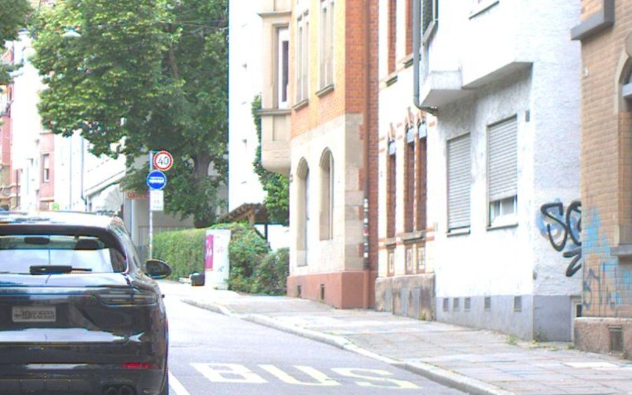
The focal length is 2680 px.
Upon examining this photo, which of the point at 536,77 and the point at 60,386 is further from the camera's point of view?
the point at 536,77

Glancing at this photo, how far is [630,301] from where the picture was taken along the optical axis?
32500 millimetres

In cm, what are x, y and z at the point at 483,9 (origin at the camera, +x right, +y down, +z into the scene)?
(256, -286, 4134)

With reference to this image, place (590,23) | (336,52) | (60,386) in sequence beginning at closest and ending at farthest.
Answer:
(60,386), (590,23), (336,52)

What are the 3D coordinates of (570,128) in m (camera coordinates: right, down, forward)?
(3.46, -0.93, 36.97)

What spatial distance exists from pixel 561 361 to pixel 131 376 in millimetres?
13034

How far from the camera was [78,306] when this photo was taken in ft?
60.7

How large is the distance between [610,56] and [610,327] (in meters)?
3.36

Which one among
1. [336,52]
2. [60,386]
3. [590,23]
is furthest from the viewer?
[336,52]

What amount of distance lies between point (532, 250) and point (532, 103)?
210 centimetres

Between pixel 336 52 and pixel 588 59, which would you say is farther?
pixel 336 52

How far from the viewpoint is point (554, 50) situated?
121ft

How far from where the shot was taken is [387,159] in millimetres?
56945

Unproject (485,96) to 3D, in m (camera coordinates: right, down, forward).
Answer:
(2.65, -1.57, 42.29)

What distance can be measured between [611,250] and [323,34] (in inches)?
1259

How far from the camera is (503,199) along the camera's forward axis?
135ft

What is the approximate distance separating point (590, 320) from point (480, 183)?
6.92m

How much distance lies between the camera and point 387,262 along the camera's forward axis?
56.8 metres

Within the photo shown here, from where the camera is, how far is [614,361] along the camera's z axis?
30526mm

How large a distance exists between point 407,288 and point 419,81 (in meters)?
4.08

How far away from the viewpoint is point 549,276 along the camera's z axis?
3747 centimetres

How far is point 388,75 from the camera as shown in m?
57.0

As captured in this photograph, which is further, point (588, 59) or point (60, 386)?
point (588, 59)
